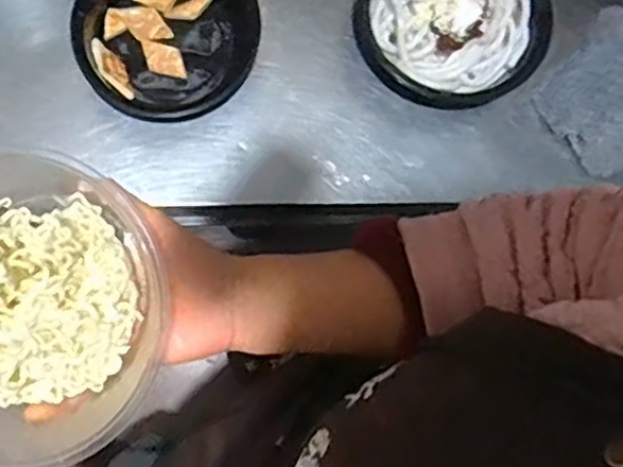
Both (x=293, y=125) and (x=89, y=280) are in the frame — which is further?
(x=293, y=125)

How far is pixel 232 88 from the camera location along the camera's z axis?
660 millimetres

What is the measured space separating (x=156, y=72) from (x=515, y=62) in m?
0.338

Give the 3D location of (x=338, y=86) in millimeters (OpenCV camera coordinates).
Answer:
(25, -144, 683)

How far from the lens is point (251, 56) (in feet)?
2.179

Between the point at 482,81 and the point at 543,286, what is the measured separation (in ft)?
1.056

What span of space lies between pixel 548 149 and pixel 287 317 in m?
0.393

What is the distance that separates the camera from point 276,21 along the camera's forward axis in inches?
26.64

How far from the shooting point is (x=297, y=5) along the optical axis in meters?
0.688

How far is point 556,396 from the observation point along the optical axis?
0.227 m

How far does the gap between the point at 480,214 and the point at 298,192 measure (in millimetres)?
264

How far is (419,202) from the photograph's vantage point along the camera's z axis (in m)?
0.678

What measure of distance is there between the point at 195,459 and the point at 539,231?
1.436ft

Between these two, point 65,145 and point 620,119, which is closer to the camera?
point 65,145

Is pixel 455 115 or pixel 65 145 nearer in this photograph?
pixel 65 145

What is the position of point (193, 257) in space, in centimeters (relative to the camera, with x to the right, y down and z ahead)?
(-7.1, 1.4, 42.1)

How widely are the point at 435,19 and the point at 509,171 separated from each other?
0.163m

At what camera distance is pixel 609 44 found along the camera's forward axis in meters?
0.720

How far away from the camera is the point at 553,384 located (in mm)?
229

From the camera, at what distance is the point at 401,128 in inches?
27.07

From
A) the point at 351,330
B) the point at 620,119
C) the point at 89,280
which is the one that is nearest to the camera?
the point at 89,280

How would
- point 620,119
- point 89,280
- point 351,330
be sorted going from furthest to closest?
point 620,119
point 351,330
point 89,280

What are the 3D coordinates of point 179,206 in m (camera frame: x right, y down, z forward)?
(-0.124, -0.025, 0.647)
